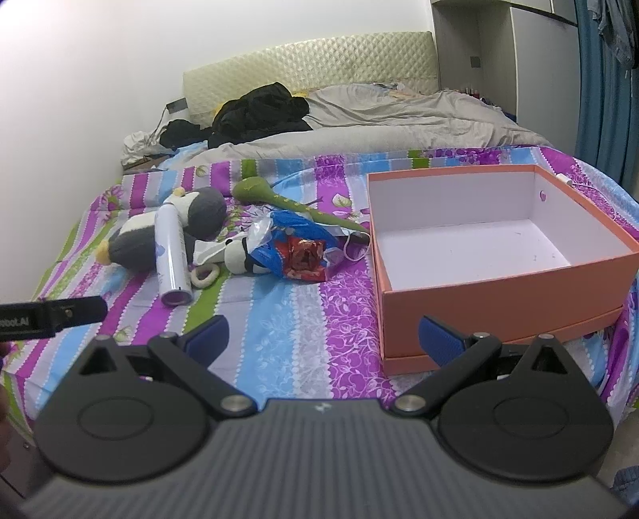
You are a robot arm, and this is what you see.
[INFO] far object the point at (286, 60) vs the point at (471, 117): The point at (286, 60)
[INFO] the point at (509, 325)-the point at (562, 204) closer to camera: The point at (509, 325)
[INFO] closer to viewer the point at (475, 355) vs the point at (249, 79): The point at (475, 355)
[INFO] measured distance the point at (286, 60) to the point at (562, 204): 196.9 centimetres
